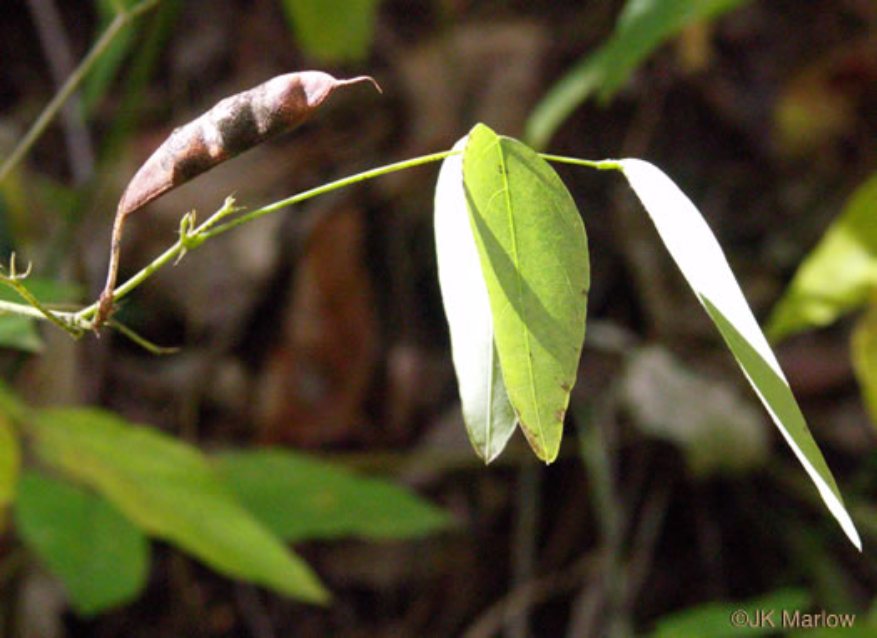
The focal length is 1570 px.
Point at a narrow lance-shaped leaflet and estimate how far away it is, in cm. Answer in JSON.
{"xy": [730, 319], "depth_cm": 18.7}
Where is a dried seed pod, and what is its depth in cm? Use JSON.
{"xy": [217, 147], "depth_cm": 19.5}
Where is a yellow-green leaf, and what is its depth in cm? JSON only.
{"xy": [468, 318], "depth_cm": 19.6}
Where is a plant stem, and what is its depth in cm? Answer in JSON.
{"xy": [326, 187], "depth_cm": 19.2}
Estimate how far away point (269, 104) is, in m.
0.19
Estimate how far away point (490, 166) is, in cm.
19.3
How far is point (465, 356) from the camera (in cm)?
19.7
